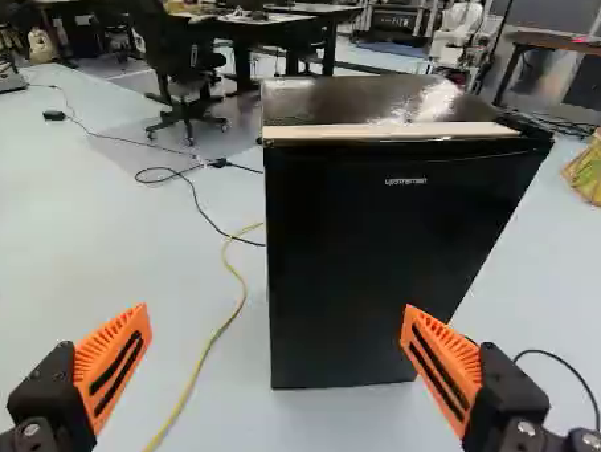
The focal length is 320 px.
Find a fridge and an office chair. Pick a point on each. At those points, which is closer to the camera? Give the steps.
Fridge: at (389, 260), depth: about 64.2 cm
Office chair: at (178, 41), depth: about 187.4 cm
Compare the depths: 64.2 < 187.4
Answer: fridge
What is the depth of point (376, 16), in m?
5.257
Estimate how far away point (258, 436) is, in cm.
88.1
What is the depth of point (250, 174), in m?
2.072
